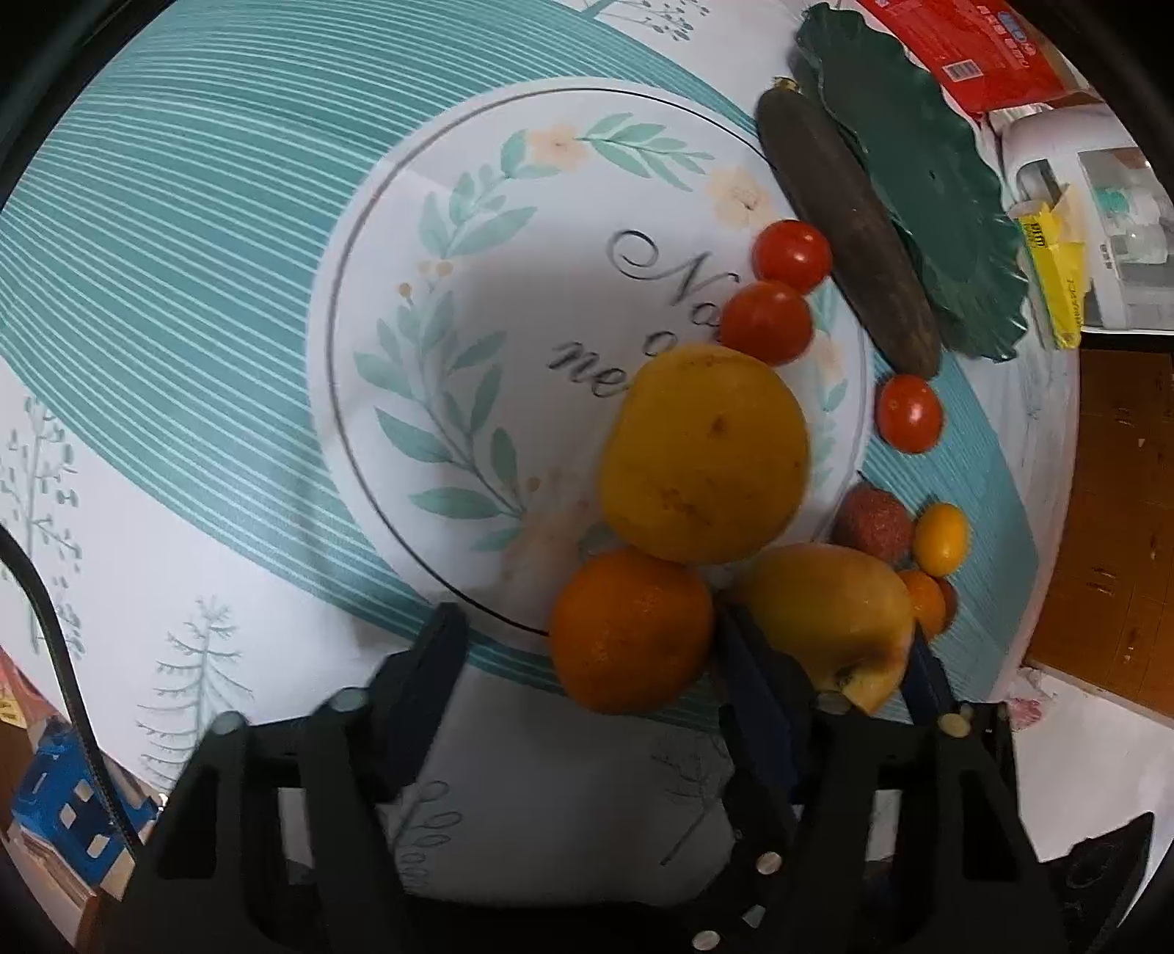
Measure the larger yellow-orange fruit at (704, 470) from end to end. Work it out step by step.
Real span ≈ 5.1 cm
Endpoints: (669, 560), (749, 357)
Span in pixels = sqrt((749 - 669)^2 + (560 - 357)^2) = 218 px
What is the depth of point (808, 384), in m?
0.149
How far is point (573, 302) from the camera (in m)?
0.120
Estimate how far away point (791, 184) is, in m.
0.125
